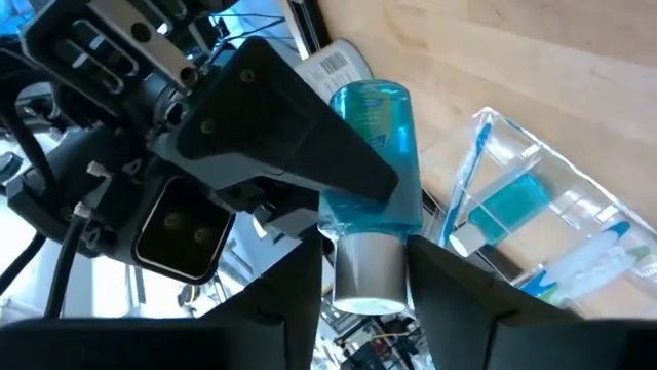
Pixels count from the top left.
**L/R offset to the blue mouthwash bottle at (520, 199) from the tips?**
Approximately 15.3 centimeters right.

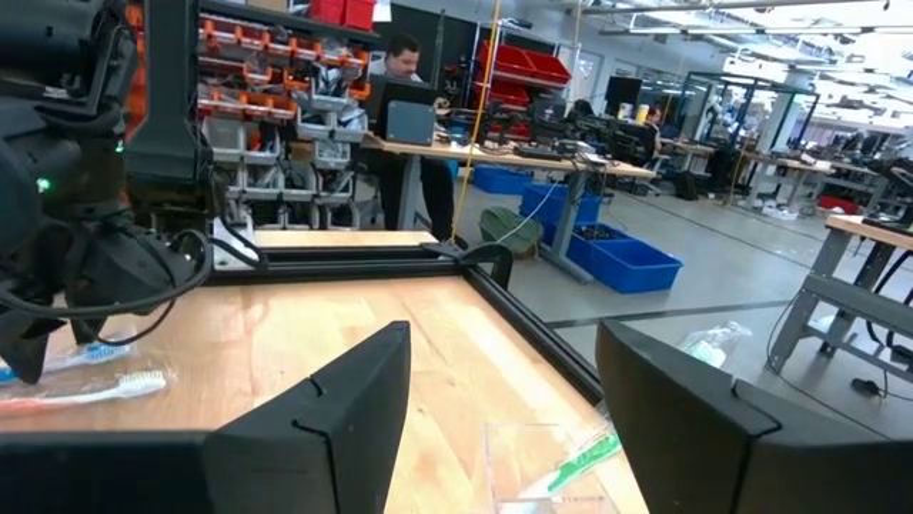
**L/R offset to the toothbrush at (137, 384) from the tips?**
Approximately 26.9 centimeters left.

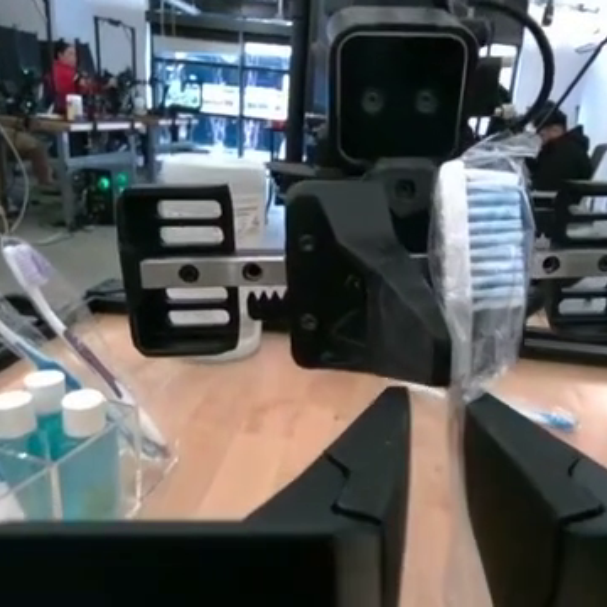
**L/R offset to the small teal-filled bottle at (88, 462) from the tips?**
Approximately 18.0 centimeters left.

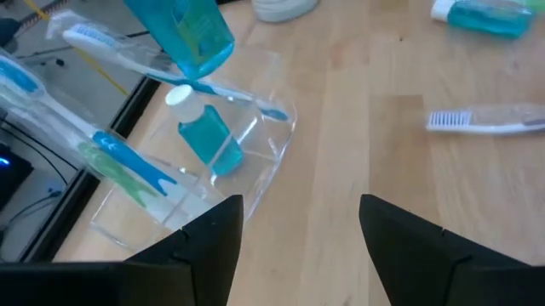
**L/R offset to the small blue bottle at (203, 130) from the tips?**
Approximately 6.9 centimeters left.

